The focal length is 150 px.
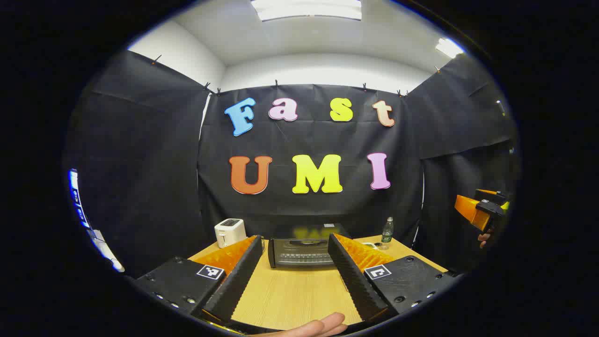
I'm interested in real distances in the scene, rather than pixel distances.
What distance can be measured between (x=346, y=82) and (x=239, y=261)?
143.9cm

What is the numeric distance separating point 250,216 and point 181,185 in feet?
1.71

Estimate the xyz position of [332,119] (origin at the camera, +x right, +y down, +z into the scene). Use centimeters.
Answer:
(24.9, -42.4, 99.6)

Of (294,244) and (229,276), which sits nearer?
(229,276)

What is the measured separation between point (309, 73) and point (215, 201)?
4.705 ft

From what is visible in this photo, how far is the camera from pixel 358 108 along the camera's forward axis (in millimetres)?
998

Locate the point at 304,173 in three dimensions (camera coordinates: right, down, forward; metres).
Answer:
(0.042, 0.013, 0.941)

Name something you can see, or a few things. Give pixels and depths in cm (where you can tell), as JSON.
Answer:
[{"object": "white toaster", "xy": [230, 231], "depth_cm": 61.5}, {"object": "black electric oven", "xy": [304, 251], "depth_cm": 49.9}, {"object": "wooden table", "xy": [289, 300]}]

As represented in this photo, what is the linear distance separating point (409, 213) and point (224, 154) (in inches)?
56.67

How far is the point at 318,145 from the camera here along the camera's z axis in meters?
0.97

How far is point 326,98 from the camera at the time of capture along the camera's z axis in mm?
1013

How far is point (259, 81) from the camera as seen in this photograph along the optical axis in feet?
3.58

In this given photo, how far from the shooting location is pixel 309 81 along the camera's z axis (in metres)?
1.07

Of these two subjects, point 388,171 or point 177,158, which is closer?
point 177,158

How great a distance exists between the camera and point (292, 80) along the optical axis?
3.514ft

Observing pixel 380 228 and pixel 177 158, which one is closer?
pixel 177 158

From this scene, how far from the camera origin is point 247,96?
39.58 inches

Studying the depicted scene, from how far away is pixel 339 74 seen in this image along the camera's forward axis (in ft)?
3.53
